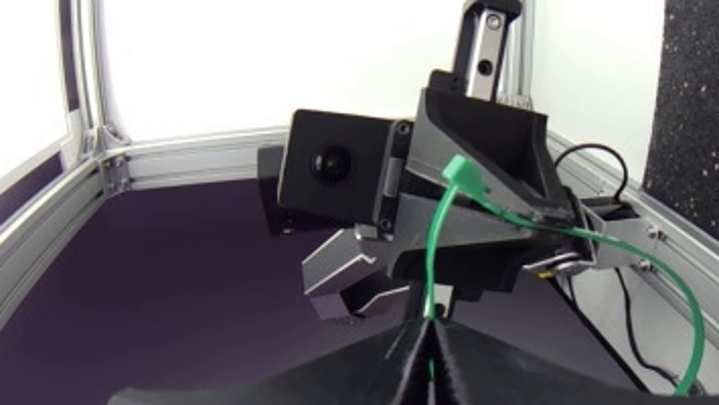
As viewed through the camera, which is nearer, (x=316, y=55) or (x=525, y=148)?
(x=525, y=148)

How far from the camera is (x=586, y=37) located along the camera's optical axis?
54.9 cm

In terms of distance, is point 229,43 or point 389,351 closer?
point 389,351

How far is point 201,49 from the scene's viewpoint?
716mm

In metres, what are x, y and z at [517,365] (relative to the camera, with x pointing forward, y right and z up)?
(0.063, 0.023, -0.025)

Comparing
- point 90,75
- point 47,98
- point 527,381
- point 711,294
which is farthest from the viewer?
point 90,75

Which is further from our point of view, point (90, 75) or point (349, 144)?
point (90, 75)

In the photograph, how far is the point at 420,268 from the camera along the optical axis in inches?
6.40

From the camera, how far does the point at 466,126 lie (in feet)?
0.525

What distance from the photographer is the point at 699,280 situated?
336 mm

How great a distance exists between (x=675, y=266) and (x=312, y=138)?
1.244ft

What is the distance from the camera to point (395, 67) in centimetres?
75.8

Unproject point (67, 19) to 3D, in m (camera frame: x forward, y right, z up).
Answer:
(0.615, -0.502, 0.298)

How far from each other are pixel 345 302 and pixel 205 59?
601 mm

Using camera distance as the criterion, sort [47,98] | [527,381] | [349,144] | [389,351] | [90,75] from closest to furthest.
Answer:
1. [527,381]
2. [389,351]
3. [349,144]
4. [47,98]
5. [90,75]

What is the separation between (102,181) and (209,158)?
200 millimetres

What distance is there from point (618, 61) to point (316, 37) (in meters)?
0.469

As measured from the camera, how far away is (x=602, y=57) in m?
0.520

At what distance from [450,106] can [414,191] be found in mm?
39

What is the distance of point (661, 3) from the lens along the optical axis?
38.3 cm

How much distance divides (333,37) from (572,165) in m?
0.430

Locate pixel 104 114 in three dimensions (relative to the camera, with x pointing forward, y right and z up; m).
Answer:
(0.729, -0.465, 0.155)

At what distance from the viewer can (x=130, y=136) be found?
758 millimetres
